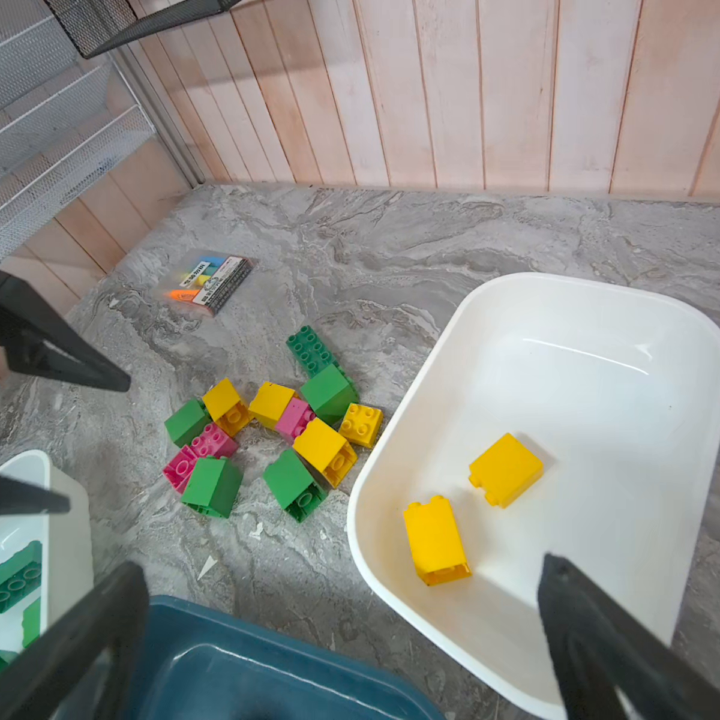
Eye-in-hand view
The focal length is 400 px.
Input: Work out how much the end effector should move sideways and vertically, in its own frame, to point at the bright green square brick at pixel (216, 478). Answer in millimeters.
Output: left: 102 millimetres; down: 160 millimetres
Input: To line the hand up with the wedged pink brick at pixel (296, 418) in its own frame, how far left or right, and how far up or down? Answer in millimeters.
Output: left: 34 millimetres; down: 122 millimetres
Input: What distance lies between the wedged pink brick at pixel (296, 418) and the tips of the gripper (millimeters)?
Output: 264 millimetres
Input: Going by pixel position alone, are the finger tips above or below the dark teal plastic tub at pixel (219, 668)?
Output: above
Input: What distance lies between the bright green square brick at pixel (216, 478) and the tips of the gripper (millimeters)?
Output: 279 millimetres
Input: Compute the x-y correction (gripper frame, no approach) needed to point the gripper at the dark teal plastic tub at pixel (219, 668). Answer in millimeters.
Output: left: 81 millimetres; down: 228 millimetres
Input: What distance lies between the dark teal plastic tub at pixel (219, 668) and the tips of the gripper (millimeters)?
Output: 262 millimetres
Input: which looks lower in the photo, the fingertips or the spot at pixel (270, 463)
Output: the fingertips
